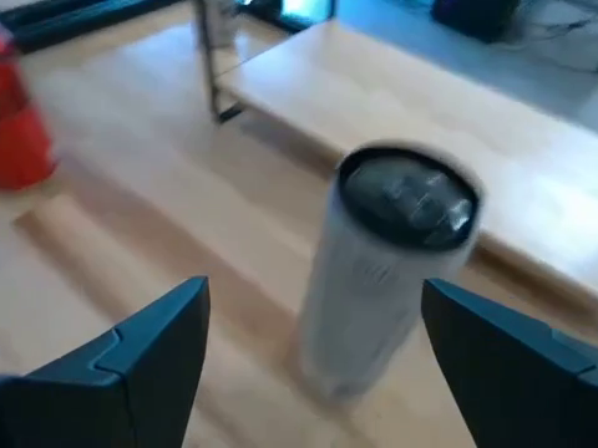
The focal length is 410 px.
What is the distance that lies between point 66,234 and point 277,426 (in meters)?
0.210

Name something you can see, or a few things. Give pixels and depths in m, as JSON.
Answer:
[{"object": "can", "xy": [388, 280], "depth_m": 0.144}]

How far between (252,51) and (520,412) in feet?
1.688

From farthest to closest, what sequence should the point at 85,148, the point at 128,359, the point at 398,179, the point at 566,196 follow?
the point at 85,148 → the point at 566,196 → the point at 398,179 → the point at 128,359

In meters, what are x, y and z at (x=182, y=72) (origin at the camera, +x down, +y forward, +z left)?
(-0.174, 0.460, 0.134)

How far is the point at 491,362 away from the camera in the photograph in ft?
0.253

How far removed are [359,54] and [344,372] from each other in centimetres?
34.5

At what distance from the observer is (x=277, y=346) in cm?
26.4

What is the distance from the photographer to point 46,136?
32.1cm

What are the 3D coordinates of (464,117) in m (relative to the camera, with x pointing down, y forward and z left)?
(-0.098, 0.376, -0.152)

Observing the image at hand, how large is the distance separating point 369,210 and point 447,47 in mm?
2597

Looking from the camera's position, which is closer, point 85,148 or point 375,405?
point 375,405

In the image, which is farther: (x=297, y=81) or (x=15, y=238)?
(x=297, y=81)

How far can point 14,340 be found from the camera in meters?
0.247

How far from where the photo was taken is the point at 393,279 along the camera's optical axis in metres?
0.143

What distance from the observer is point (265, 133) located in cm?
40.4

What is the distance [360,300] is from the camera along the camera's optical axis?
158 mm

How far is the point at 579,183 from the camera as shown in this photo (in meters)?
0.331
